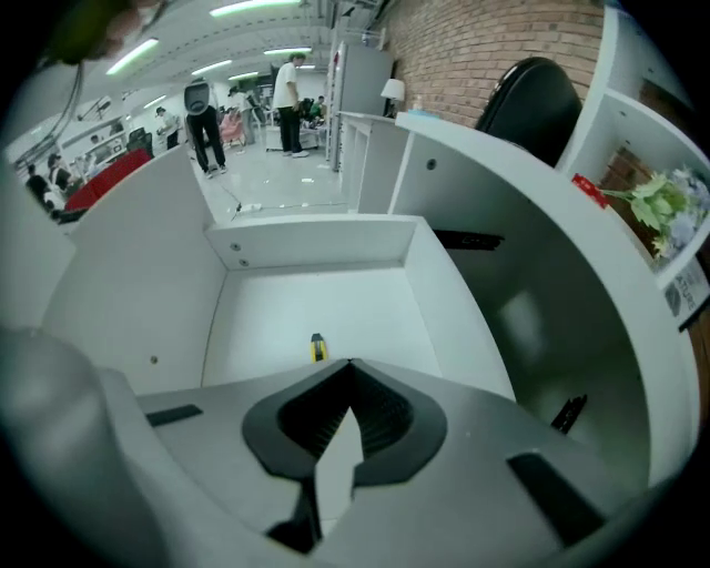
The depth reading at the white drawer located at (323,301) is 22 cm.
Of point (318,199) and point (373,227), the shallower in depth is point (373,227).
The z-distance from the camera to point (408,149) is 17 cm.
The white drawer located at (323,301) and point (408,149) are 22 cm apart.
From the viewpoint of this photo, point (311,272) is 24 cm away.
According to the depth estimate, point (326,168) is 203 cm from the camera.
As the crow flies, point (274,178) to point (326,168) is 71 cm.
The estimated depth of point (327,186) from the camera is 164 cm.
